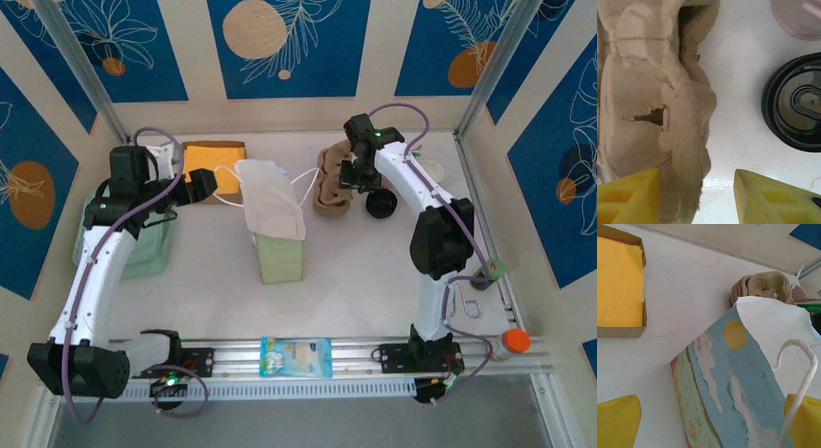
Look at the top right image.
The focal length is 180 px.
Say the move that gets the fingers lined up with the pink cup at pixel 808,19. Answer in a sentence.

The move is 84 mm right and 73 mm up.

How far is the pink cup at pixel 808,19 beyond where the jaws currently end, along the gripper axis? Answer in a sentence.

That'd be 88 mm.

